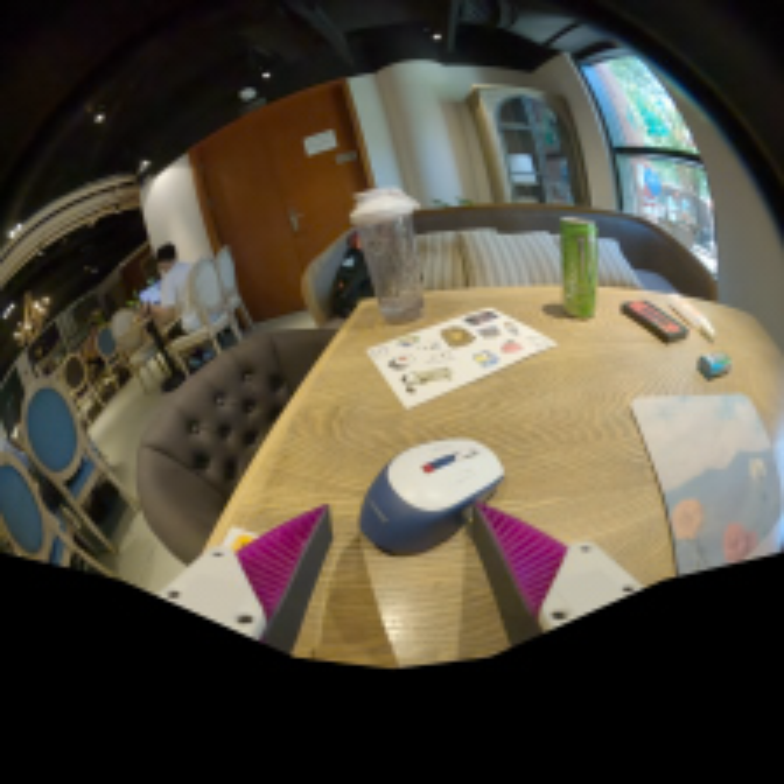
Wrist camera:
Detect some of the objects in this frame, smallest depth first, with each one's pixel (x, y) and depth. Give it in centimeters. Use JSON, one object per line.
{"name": "white and blue computer mouse", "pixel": [421, 498], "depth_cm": 18.9}
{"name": "sticker sheet", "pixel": [236, 537], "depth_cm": 22.1}
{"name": "green can", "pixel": [579, 243], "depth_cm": 32.8}
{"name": "sticker sheet", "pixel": [421, 365], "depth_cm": 37.6}
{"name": "clear plastic cup", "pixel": [383, 222], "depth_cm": 38.7}
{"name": "brown tufted armchair", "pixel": [190, 456], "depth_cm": 52.5}
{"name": "striped cushion", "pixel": [614, 267], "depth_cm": 91.6}
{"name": "striped cushion", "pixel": [491, 260], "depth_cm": 106.8}
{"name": "striped cushion", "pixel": [439, 253], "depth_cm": 123.3}
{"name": "blue upholstered chair", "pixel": [222, 264], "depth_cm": 243.9}
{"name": "brown wooden door", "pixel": [274, 204], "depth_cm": 253.8}

